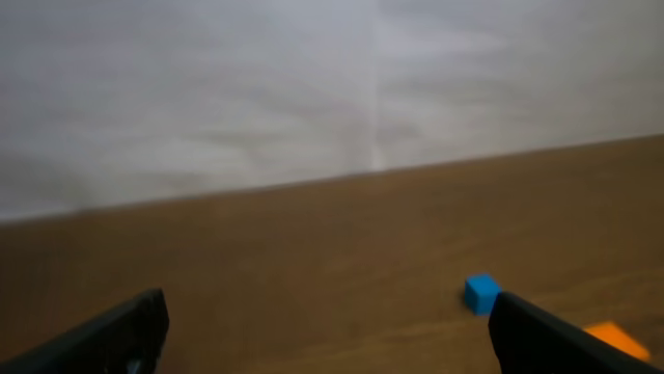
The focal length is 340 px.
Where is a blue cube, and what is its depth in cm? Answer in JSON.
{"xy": [482, 290], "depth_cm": 35.1}
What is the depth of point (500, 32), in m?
0.636
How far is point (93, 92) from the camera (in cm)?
52.3
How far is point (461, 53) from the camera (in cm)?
63.6
